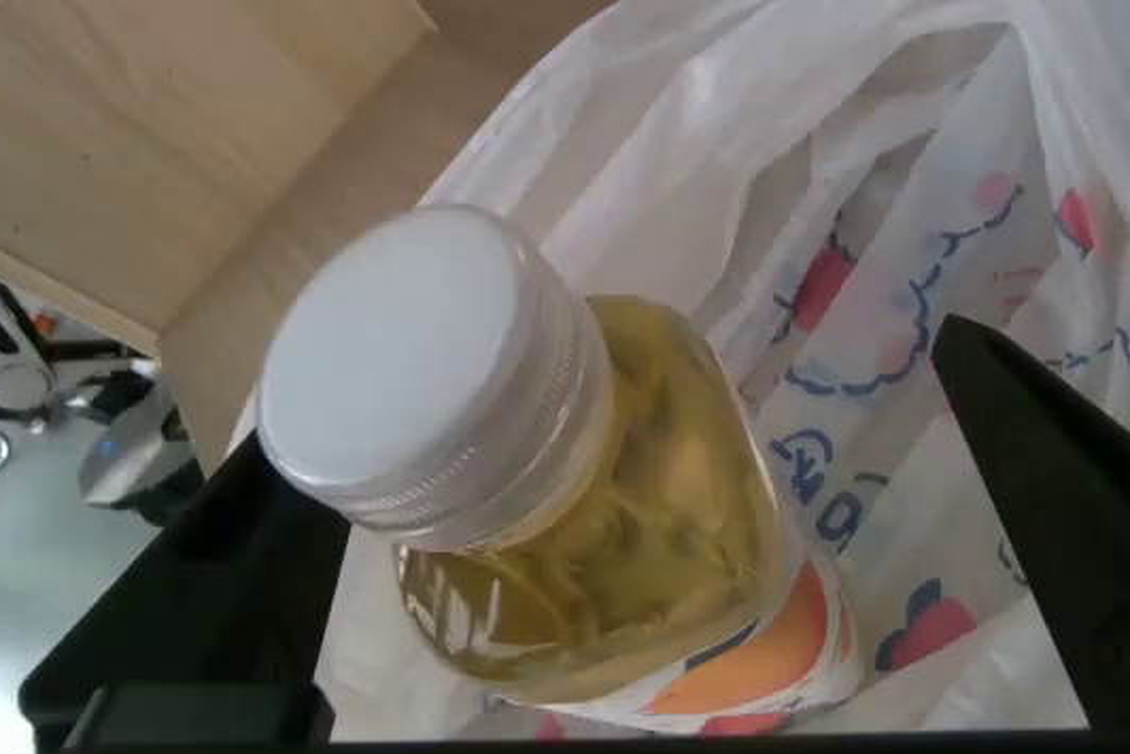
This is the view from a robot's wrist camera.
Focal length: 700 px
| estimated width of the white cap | 33 mm |
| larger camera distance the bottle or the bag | the bag |
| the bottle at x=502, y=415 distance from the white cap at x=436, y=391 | 7 mm |
